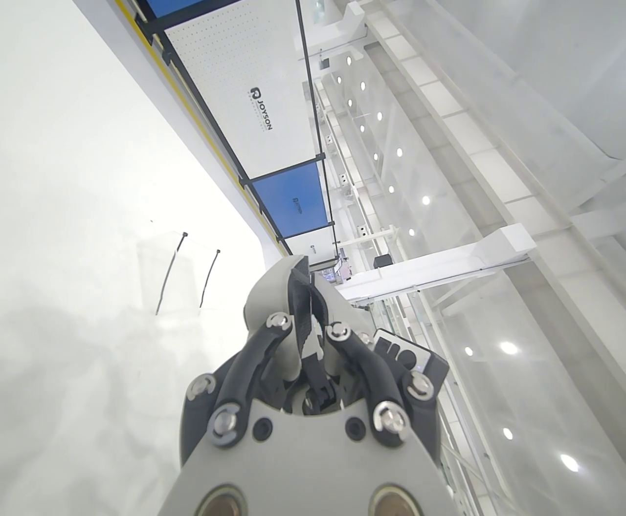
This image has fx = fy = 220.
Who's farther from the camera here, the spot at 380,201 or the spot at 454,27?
spot at 380,201

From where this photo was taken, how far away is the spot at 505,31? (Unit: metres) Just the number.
2.3

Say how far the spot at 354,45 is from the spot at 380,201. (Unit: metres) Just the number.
2.8

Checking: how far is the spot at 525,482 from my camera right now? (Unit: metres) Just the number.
3.0

